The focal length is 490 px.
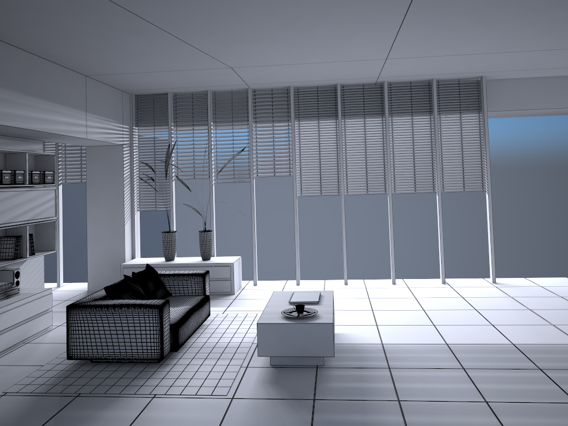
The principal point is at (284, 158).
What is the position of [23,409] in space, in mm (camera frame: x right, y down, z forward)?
(-1889, 1817, 3547)

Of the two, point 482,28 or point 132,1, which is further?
point 482,28

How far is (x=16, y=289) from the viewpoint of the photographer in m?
5.25

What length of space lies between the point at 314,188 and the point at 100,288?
142 inches

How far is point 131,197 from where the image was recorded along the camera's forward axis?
774cm

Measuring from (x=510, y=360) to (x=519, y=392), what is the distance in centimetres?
65

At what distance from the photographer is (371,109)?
7.55m

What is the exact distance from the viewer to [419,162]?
24.4 ft

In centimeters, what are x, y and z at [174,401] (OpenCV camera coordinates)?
(-80, 178, 359)

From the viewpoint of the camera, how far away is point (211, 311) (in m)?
6.07

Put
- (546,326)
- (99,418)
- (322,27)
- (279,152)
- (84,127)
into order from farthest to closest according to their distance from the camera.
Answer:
(279,152)
(84,127)
(546,326)
(322,27)
(99,418)

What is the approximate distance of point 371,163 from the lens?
7.52m

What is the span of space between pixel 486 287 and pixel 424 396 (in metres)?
3.81

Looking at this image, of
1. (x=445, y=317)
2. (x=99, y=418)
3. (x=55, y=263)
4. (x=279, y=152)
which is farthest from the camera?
(x=55, y=263)

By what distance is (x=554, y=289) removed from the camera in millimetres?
6625

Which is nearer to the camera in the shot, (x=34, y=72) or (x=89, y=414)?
(x=89, y=414)

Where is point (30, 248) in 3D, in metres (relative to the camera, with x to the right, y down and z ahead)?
(-2.99, 1.07, 5.78)

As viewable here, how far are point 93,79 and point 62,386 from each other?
13.4 ft

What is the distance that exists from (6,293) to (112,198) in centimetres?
255

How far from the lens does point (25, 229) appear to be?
5618 mm

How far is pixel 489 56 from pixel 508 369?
371 cm

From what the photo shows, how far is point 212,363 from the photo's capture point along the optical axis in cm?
432

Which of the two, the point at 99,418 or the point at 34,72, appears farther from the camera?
the point at 34,72
